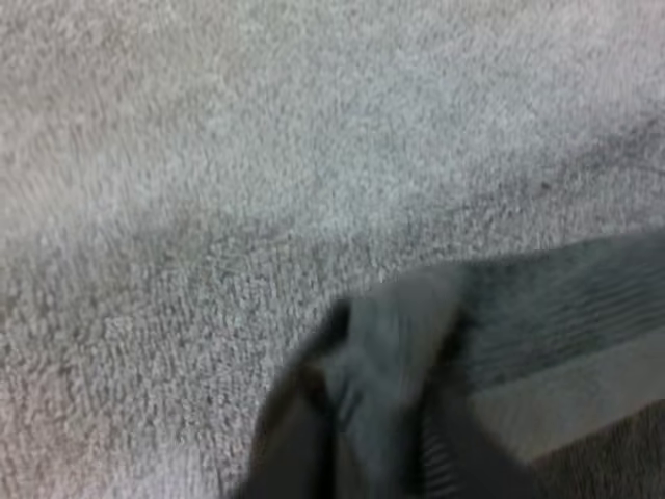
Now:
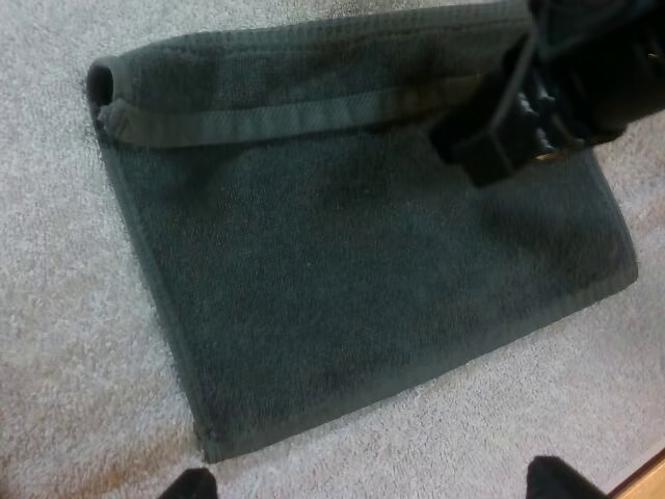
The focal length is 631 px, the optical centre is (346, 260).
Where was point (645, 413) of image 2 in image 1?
out of view
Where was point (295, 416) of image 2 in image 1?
out of view
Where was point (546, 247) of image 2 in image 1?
out of view
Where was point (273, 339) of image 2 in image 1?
out of view
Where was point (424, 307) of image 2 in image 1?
out of view
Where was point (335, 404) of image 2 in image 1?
out of view
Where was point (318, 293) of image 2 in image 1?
out of view
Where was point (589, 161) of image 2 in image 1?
out of view
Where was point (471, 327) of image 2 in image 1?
out of view
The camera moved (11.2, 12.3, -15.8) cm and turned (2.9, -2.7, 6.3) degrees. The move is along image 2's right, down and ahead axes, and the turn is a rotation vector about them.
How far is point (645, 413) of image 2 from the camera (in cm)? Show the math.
In image 1: out of view, so can't triangulate
Depth by eye ≈ 42.2 cm
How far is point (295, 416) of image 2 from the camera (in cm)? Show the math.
In image 1: out of view, so can't triangulate
Depth by eye ≈ 34.4 cm
